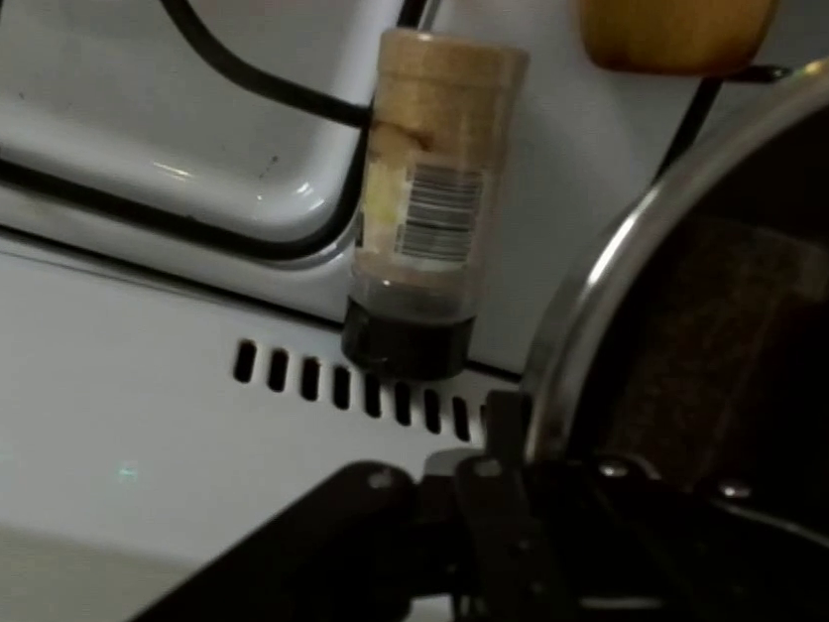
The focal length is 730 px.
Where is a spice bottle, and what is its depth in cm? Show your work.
Pixel: (448, 80)
Opposite edges: (363, 197), (491, 218)
Apparent size = sqrt((491 - 363)^2 + (218 - 197)^2) = 130 px
Real size ≈ 3.9 cm
Depth = focal length * real size / apparent size = 730 * 3.9 / 130 = 21.9 cm
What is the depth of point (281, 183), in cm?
26.6
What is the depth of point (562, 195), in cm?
26.3
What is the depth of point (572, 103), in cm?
25.0
